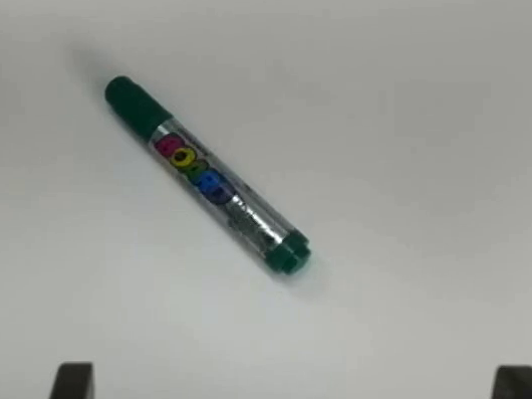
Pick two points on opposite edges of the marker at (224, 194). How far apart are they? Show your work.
Real size ≈ 12.5 cm
Edges: (107, 87), (302, 266)
Apparent size = √((302 - 107)² + (266 - 87)²) = 265 px
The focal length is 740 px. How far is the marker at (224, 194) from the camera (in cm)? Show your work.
Depth = focal length · real size / apparent size = 740 · 12.5 / 265 = 34.9 cm
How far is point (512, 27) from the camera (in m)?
0.310
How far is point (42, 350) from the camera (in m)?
0.357
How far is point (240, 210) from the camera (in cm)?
32.6
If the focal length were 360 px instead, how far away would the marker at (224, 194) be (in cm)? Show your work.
Depth = focal length · real size / apparent size = 360 · 12.5 / 265 = 17.0 cm
